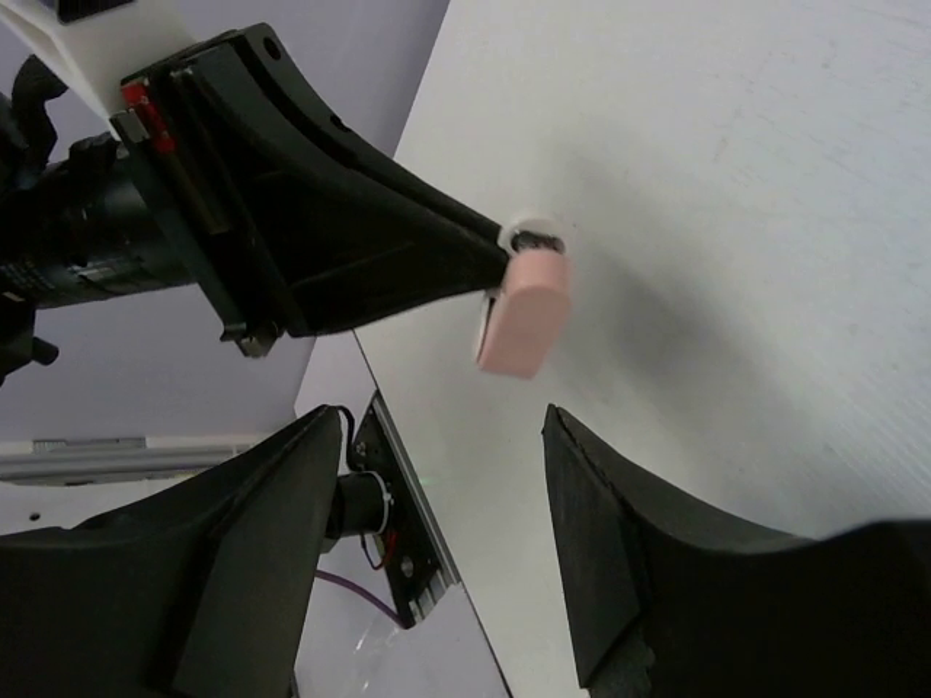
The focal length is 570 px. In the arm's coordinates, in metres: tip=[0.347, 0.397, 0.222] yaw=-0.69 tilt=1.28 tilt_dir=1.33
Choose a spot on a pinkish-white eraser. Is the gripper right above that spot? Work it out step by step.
Pinkish-white eraser: pixel (528, 313)
Spot straight below the gripper: (813, 433)
Error right in the picture: about -0.011 m
Error up in the picture: about 0.037 m
Picture right, in the arm's axes = (cos(yaw), sin(yaw)) = (cos(-0.69), sin(-0.69)) = (0.771, -0.637)
Picture up, in the arm's axes = (-sin(yaw), cos(yaw)) = (0.637, 0.771)
Move = error right * picture right + error up * picture up = -0.011 * (0.771, -0.637) + 0.037 * (0.637, 0.771) = (0.015, 0.036) m
Target = tip + move = (0.347, 0.397) + (0.015, 0.036) = (0.362, 0.433) m
Distance to move = sqrt(0.015^2 + 0.036^2) = 0.039 m
Lined up (within 0.02 m)? 0.039 >= 0.02, so no
